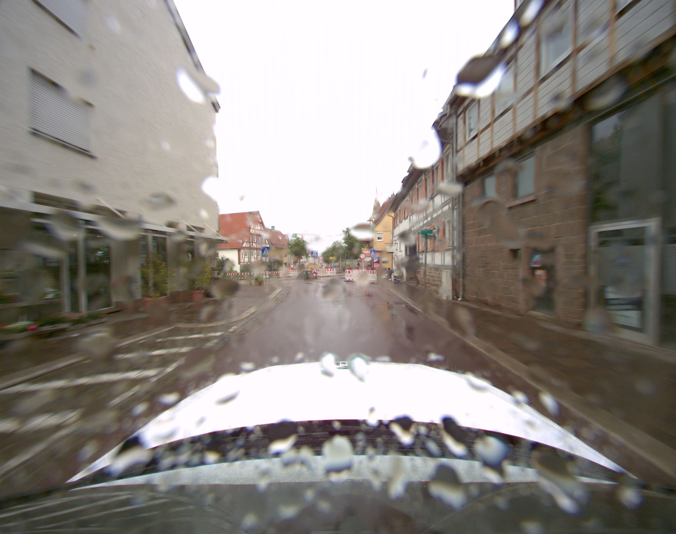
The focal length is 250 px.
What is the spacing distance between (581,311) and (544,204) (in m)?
2.53

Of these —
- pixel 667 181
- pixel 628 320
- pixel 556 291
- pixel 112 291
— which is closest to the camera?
pixel 667 181

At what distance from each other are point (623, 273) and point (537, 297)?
2.15 meters

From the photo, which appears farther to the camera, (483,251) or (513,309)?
(483,251)

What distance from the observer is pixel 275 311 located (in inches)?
329

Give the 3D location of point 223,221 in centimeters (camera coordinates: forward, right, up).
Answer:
(4780, -2248, 825)

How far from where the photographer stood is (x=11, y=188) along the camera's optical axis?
497 centimetres

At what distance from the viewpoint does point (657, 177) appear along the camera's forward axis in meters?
4.13

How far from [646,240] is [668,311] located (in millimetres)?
1147

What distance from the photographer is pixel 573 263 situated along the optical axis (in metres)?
5.42

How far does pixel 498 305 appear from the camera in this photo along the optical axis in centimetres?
782

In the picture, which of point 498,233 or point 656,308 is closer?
point 656,308

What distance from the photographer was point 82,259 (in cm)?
673

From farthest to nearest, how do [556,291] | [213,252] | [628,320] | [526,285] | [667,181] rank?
[213,252]
[526,285]
[556,291]
[628,320]
[667,181]

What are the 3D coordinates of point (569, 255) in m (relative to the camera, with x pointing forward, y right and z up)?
(5.50, 4.93, 0.21)

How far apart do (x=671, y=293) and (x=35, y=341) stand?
1095 centimetres

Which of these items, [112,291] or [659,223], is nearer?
[659,223]

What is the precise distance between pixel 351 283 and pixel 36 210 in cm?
1672

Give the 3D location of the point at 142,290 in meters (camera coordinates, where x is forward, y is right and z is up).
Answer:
(8.31, -6.57, -0.82)

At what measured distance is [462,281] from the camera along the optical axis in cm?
982

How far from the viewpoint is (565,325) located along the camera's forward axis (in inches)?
219

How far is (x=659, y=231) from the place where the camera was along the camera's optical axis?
4107 millimetres

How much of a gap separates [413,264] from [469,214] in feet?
35.5
